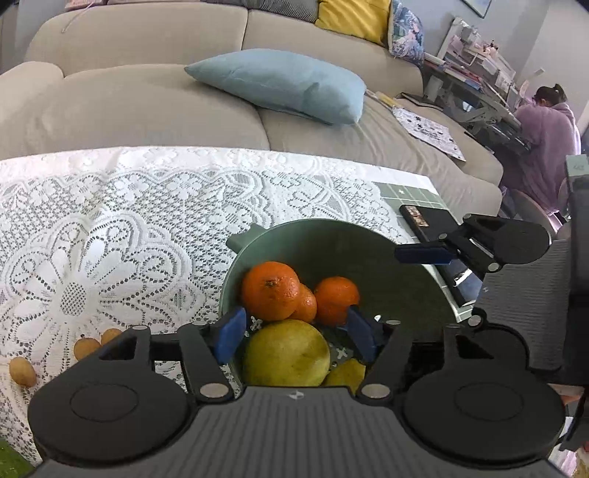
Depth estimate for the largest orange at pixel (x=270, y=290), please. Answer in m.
Approximately 0.185 m.
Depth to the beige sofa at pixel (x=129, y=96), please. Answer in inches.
Its depth is about 18.9 in.
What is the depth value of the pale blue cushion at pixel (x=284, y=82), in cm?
Close to 55.4 cm.
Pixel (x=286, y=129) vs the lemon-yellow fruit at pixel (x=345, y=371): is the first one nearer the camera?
no
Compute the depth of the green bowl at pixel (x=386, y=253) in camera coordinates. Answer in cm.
Maybe 25.2 cm.
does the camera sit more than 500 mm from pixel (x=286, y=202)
no
